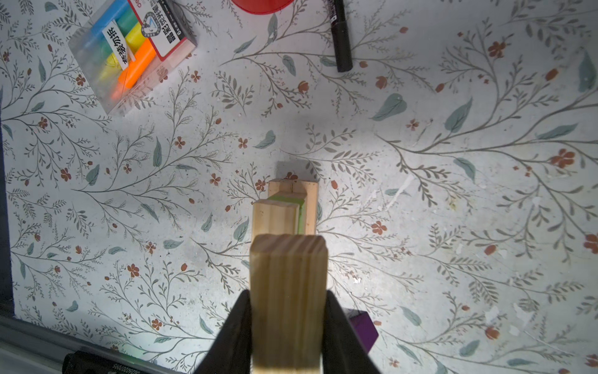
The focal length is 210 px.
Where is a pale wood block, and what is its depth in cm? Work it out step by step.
Pixel: (287, 259)
Edges: (251, 304), (325, 304)
Size in the image = 325 − 251 = 74 px
Actual size ≈ 2.8 cm
Depth = focal length × actual size ÷ size in the image = 210 × 2.8 ÷ 74 = 7.9 cm
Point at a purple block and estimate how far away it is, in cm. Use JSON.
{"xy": [362, 323], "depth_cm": 22.5}
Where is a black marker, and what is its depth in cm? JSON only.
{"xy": [339, 29], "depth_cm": 19.7}
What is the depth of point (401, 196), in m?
0.213
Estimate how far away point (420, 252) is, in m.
0.215
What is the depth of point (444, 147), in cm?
20.1
